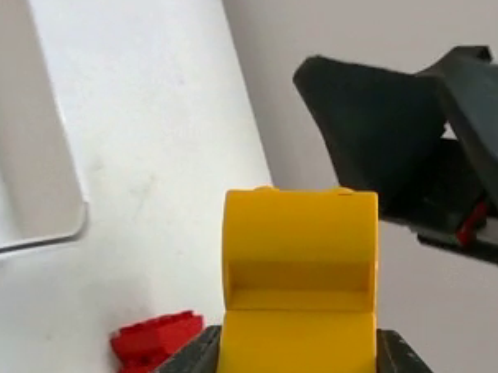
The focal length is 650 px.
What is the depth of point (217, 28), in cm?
66.4
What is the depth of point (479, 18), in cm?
69.3
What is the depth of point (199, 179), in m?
0.54
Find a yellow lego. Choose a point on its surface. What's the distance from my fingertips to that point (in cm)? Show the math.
Where the fingertips would meet: pixel (310, 340), depth ~ 14.9 cm
Yellow lego: pixel (296, 350), depth ~ 13.2 cm
Forward = object depth - fingertip depth = 13.2 - 14.9 = -1.7 cm
Right of the fingertips ~ -0.2 cm
Down from the fingertips ~ 0.0 cm
Straight-line distance = sqrt(forward**2 + right**2 + down**2) = sqrt((-1.7)**2 + (-0.2)**2 + 0.0**2) = 1.7 cm
